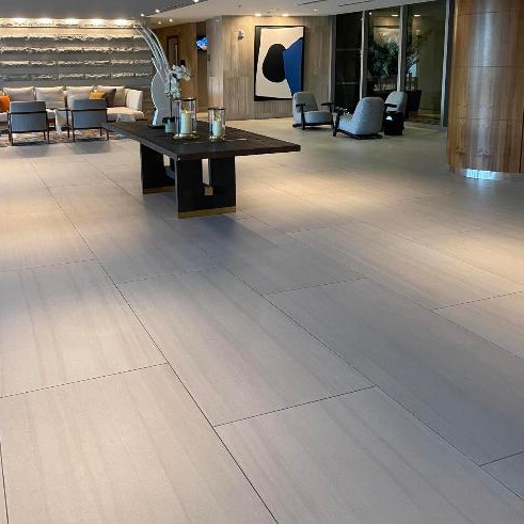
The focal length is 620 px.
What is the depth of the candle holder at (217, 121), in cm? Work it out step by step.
Opposite edges: (216, 107), (217, 140)
Actual span: about 31.0 cm
Apparent span = sqrt((217 - 216)^2 + (140 - 107)^2) = 33 px
Distance = focal length * actual span / apparent span = 620 * 31.0 / 33 = 582.4 cm
